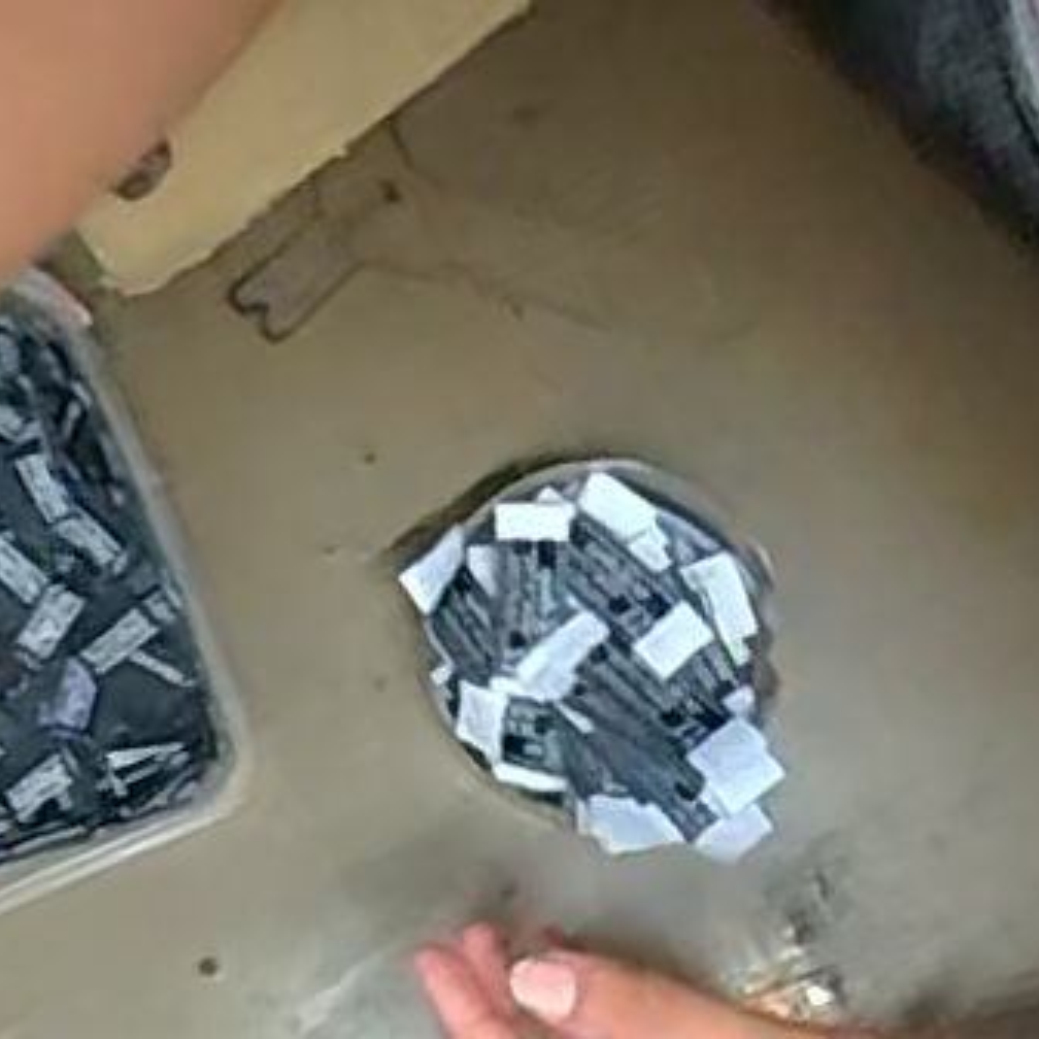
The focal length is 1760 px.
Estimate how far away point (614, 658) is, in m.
0.47
